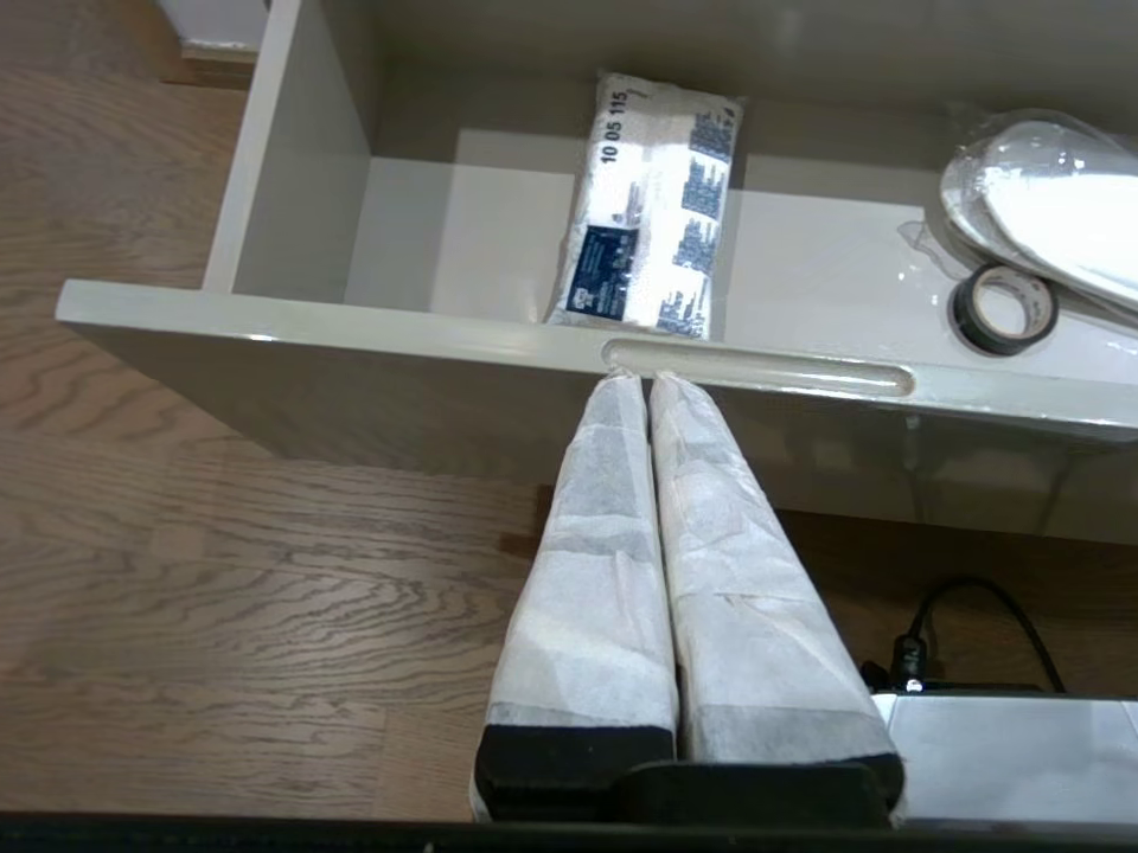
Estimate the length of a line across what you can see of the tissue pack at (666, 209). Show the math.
True size ≈ 10.2 cm
Edges: (576, 196), (724, 218)
Size in pixels = √((724 - 576)² + (218 - 196)²) = 150 px
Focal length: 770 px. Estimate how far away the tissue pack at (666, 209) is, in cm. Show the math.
Depth = focal length × true size / size in pixels = 770 × 10.2 / 150 = 52.4 cm
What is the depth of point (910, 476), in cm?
38.6
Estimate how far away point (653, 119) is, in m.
0.534
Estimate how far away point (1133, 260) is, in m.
0.495
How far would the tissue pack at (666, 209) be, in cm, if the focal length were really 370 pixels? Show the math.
Depth = focal length × true size / size in pixels = 370 × 10.2 / 150 = 25.2 cm
